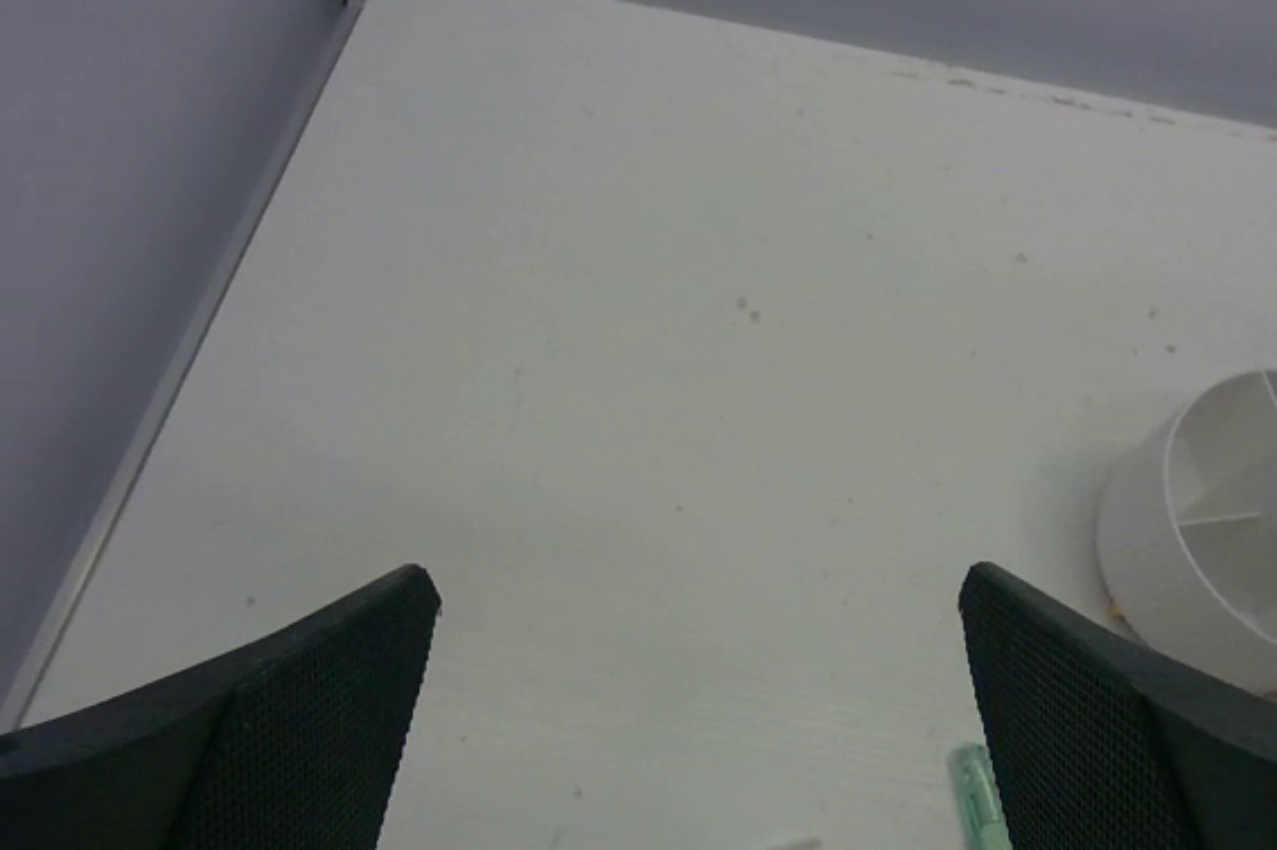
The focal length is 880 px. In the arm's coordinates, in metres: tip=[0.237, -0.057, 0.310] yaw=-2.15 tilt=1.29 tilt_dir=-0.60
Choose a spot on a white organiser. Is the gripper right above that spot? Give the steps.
White organiser: pixel (1271, 598)
Spot straight below the gripper: (673, 812)
Error right in the image ≈ 0.287 m
Error up in the image ≈ 0.092 m
Image right, in the arm's axes = (cos(yaw), sin(yaw)) = (cos(-2.15), sin(-2.15)) = (-0.547, -0.837)
Image up, in the arm's axes = (-sin(yaw), cos(yaw)) = (0.837, -0.547)
Move = error right × image right + error up × image up = 0.287 × (-0.547, -0.837) + 0.092 × (0.837, -0.547) = (-0.080, -0.291) m
Goal = tip + move = (0.237, -0.057) + (-0.080, -0.291) = (0.157, -0.348) m
Distance to move = √((-0.080)² + (-0.291)²) = 0.302 m
Lined up (within 0.02 m)? 0.302 ≥ 0.02, so no
